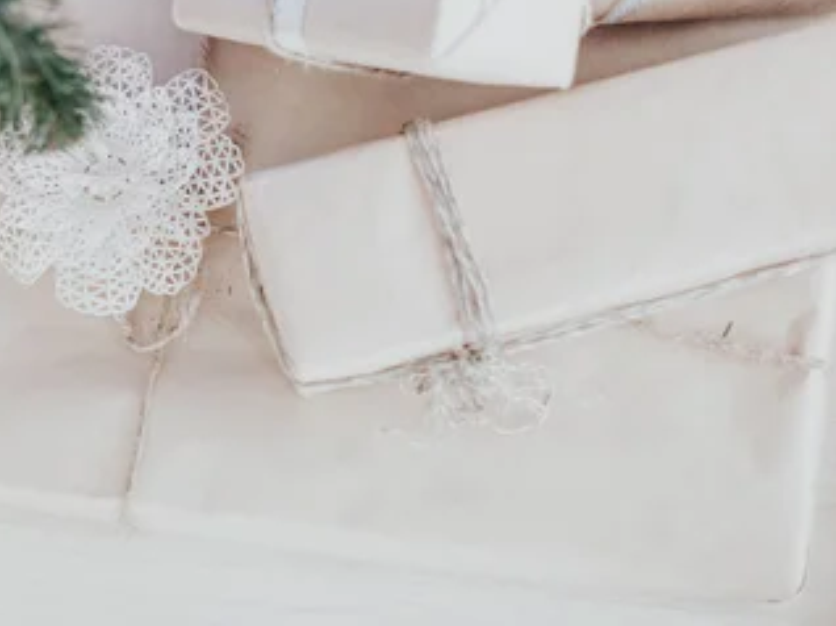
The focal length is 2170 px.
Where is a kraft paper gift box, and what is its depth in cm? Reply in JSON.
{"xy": [90, 385], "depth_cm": 95.0}
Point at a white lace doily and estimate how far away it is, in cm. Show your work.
Position in the image: (116, 188)
Edges: (24, 282), (219, 90)
Apparent span = √((219 − 24)² + (282 − 90)²) = 274 px
Physical span ≈ 11.6 cm
Distance from the camera = focal length × physical span / apparent span = 2170 × 11.6 / 274 = 91.9 cm
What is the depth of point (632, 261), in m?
0.878
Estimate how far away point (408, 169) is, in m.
0.888
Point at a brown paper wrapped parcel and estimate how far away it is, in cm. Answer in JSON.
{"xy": [377, 440], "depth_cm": 93.1}
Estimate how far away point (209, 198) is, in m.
0.928
